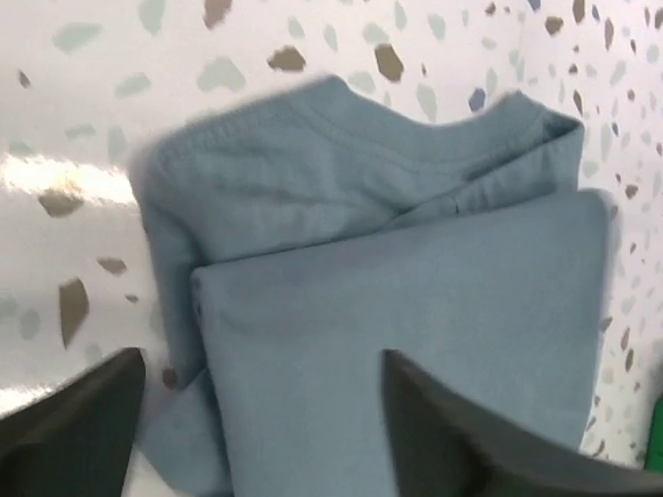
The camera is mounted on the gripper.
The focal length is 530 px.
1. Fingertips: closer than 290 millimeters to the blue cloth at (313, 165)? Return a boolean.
True
